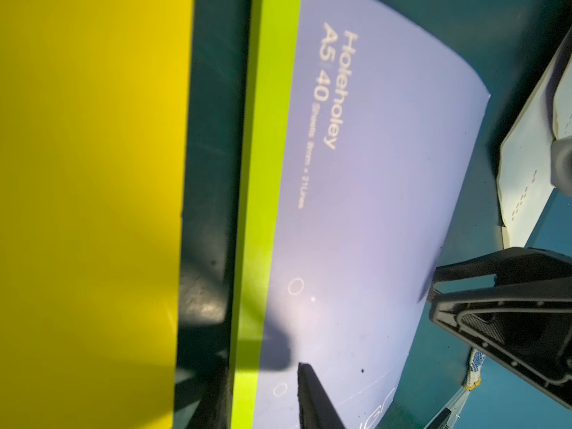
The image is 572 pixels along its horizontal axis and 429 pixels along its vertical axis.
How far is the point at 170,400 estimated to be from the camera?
72 millimetres

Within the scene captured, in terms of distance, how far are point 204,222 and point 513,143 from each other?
0.258 meters

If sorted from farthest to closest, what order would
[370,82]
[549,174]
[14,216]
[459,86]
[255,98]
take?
[549,174]
[459,86]
[370,82]
[255,98]
[14,216]

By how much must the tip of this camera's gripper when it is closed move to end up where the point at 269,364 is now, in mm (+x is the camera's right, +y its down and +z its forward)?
(1, 1, 2)

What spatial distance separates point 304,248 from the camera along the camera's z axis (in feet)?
0.296

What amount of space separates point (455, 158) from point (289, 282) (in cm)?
12.0

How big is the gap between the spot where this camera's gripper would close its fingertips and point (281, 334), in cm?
1.3

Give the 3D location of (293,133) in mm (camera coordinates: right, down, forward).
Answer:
(2, -22, 74)

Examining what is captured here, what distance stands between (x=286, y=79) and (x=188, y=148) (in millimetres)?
32

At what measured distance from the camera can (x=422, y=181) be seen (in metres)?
0.123

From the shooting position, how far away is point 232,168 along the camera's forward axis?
0.069 m

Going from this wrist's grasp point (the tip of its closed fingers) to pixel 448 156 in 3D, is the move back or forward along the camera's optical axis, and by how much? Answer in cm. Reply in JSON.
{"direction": "forward", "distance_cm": 4.4}

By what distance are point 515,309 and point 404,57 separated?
0.449 ft

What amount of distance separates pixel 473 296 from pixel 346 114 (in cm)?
12.3

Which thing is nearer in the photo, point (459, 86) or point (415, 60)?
point (415, 60)

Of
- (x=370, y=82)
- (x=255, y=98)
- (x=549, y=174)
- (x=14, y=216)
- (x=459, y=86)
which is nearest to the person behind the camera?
(x=14, y=216)

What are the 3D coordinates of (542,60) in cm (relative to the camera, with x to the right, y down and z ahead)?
(18.8, -10.6, 20.1)

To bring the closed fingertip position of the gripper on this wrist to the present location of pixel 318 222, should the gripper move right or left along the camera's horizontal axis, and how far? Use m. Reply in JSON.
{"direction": "right", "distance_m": 0.019}

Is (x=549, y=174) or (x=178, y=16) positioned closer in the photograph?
(x=178, y=16)

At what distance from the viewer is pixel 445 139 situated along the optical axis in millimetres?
127

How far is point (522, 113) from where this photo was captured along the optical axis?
0.194 m

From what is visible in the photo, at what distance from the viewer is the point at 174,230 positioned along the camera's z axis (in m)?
0.060

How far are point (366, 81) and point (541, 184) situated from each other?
382 millimetres

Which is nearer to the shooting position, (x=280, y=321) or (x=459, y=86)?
(x=280, y=321)

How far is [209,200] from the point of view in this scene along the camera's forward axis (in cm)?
6.7

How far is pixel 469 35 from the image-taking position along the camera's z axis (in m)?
0.119

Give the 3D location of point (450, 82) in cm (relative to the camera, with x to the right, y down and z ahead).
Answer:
(7.2, -5.5, 11.6)
